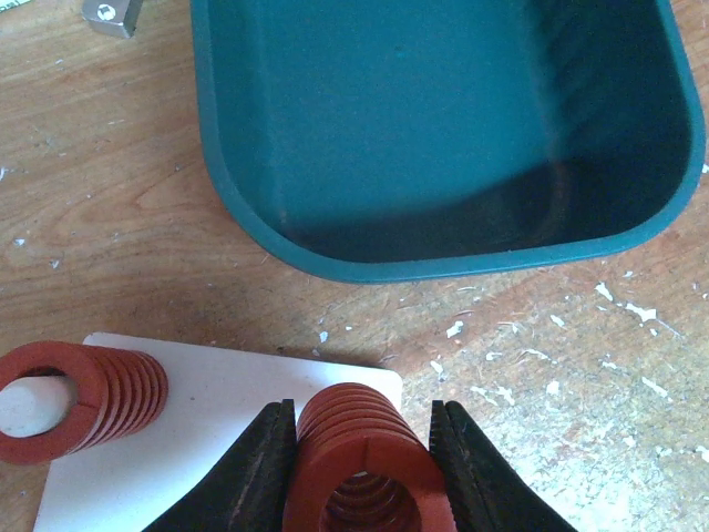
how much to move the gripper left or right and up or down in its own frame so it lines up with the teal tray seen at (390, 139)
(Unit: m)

0.011m right; 0.041m up

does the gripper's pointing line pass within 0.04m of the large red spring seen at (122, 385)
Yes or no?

No

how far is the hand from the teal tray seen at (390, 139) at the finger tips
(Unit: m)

~0.141m

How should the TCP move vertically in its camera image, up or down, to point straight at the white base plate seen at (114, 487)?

Down

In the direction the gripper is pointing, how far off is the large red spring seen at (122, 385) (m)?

~0.024m

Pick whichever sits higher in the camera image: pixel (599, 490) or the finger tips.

The finger tips

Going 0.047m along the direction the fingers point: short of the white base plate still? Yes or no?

No

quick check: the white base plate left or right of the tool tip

Left

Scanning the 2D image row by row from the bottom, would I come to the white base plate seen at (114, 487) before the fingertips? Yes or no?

Yes

